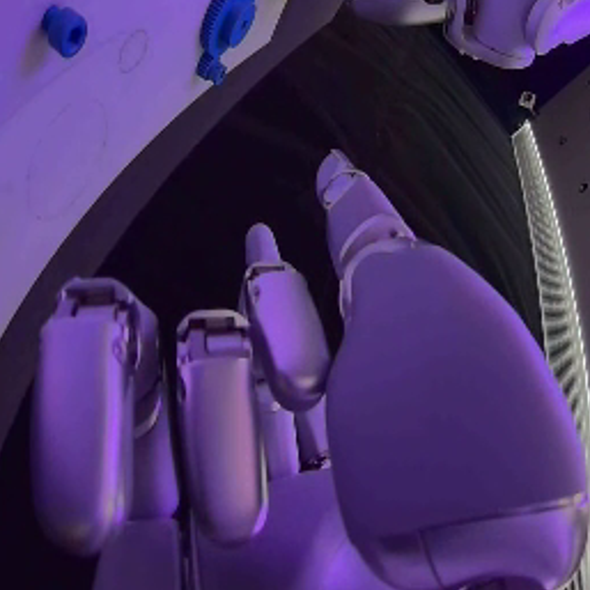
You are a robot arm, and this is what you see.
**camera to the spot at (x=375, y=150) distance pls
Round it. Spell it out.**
One hundred ten centimetres

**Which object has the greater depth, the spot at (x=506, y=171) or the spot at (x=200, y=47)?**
The spot at (x=506, y=171)

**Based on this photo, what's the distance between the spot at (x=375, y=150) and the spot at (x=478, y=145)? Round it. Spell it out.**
One hundred twenty centimetres

